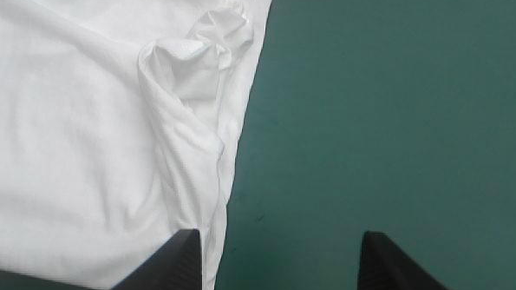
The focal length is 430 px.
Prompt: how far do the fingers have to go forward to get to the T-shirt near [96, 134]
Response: 21.5 centimeters

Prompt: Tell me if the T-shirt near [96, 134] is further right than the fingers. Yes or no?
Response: no

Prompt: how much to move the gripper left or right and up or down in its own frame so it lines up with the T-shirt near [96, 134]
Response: left 14.2 centimeters and down 3.5 centimeters

